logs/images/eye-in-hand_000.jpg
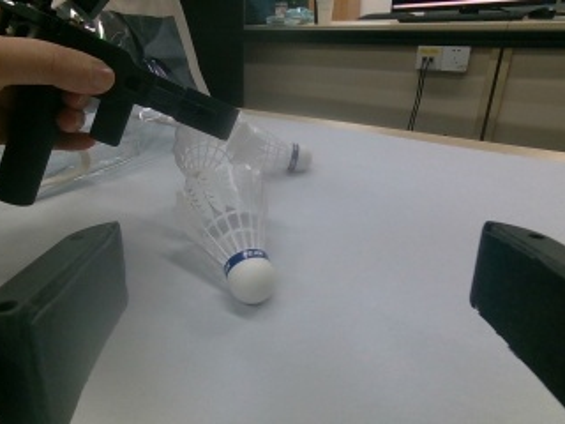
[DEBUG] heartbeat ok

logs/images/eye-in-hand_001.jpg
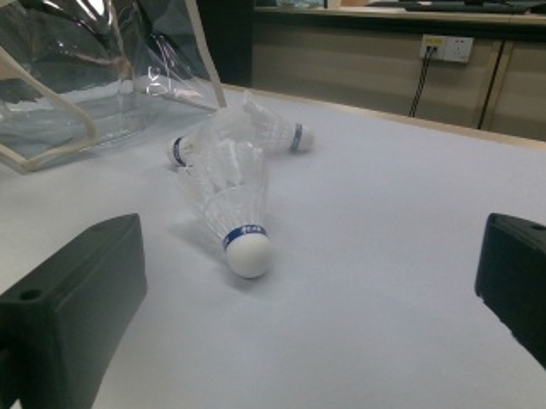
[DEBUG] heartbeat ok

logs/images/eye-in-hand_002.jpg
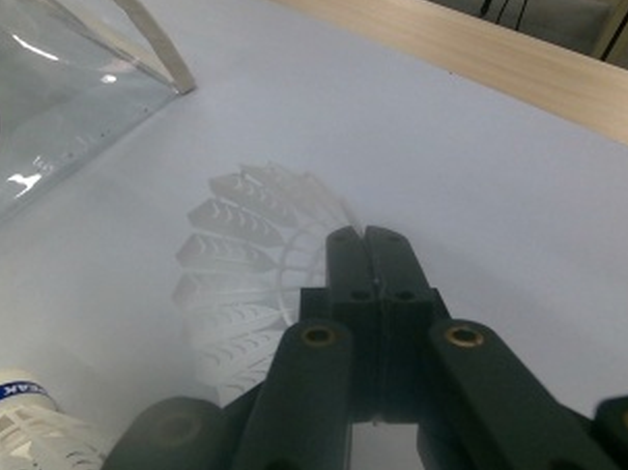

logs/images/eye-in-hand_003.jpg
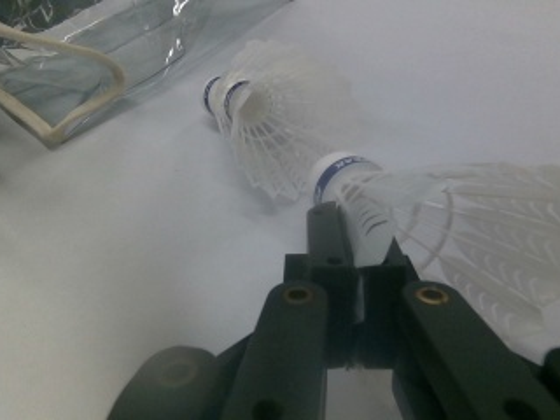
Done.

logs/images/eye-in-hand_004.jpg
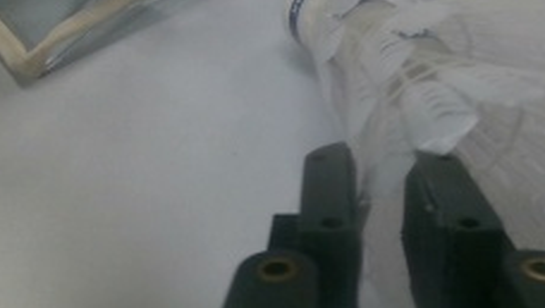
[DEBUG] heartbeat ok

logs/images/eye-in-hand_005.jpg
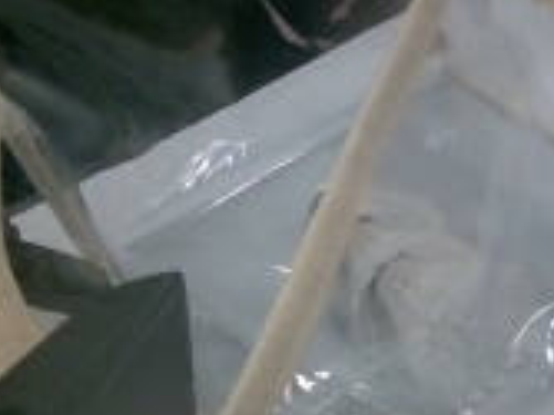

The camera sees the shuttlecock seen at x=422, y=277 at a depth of 342mm.
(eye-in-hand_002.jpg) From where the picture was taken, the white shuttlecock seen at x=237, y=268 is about 178mm away.
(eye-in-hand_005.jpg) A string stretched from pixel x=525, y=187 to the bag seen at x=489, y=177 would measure 21mm.
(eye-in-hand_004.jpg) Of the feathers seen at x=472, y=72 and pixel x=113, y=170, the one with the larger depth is pixel x=113, y=170.
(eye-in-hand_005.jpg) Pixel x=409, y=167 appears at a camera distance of 401mm.
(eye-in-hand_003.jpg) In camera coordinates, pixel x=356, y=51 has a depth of 261mm.
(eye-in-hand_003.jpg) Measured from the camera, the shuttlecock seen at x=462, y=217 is 126mm away.
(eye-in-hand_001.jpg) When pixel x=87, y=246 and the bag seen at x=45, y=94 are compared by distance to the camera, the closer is pixel x=87, y=246.
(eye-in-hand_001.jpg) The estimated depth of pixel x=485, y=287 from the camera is 91mm.
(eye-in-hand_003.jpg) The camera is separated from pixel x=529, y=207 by 123mm.
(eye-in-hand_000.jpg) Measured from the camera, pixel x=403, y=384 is 164mm away.
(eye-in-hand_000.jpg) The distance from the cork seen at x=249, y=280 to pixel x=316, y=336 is 43mm.
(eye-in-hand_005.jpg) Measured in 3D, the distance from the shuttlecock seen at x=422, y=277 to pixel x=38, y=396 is 288mm.
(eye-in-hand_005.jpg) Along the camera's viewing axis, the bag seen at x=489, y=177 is 378mm out.
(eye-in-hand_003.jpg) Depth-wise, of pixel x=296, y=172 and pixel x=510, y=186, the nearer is pixel x=510, y=186.
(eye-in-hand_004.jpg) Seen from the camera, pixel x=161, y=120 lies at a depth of 193mm.
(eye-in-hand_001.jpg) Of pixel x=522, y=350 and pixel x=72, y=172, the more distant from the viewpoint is pixel x=72, y=172.
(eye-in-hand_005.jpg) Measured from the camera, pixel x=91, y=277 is 269mm away.
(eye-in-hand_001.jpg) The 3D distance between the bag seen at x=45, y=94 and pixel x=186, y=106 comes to 196mm.
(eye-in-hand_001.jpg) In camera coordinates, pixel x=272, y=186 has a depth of 306mm.
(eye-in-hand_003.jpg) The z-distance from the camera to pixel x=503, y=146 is 172mm.
